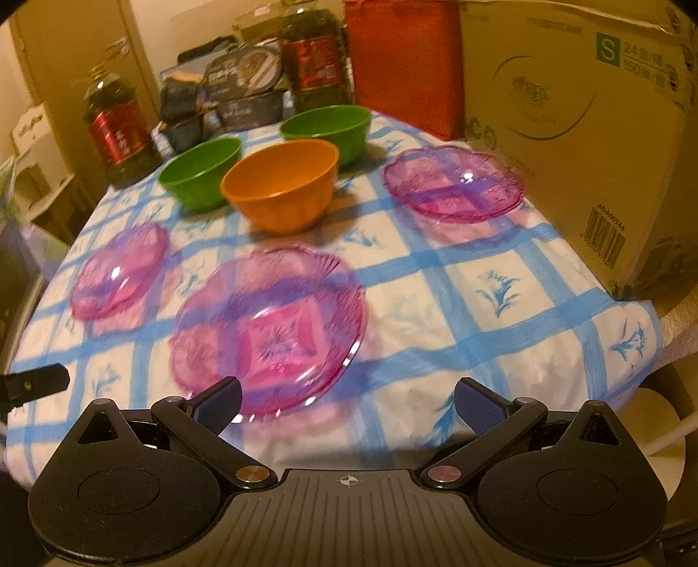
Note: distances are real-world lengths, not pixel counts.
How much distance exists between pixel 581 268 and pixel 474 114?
0.32 m

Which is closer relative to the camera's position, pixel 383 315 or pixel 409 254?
pixel 383 315

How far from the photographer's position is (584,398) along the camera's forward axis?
0.743ft

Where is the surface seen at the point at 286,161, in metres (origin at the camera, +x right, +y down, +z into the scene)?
(-0.086, -0.197, 0.424)

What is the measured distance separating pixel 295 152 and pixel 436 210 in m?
0.21

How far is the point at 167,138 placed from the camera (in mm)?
667

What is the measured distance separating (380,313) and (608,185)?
10.58 inches

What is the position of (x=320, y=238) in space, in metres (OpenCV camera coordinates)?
(-0.033, -0.076, 0.388)

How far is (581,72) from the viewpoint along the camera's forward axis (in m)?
0.19

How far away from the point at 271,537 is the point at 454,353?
0.25 m

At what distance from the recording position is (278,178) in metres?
0.43

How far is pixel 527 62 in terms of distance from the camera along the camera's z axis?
263 millimetres

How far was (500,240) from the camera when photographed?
13.51 inches

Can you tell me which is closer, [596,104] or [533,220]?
[596,104]

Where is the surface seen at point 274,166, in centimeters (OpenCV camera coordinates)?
(-10.4, -19.1, 42.4)

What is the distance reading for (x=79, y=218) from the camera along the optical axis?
1.69 metres

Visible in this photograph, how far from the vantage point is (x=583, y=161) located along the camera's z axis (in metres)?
0.25

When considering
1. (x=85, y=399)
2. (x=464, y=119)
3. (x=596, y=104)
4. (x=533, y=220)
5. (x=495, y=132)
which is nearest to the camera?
(x=596, y=104)

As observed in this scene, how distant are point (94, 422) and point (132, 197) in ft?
2.34

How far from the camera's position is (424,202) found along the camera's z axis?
407 millimetres

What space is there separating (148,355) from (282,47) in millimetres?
722

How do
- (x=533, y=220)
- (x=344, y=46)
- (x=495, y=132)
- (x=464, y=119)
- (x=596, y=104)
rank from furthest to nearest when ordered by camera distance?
(x=344, y=46)
(x=464, y=119)
(x=495, y=132)
(x=533, y=220)
(x=596, y=104)
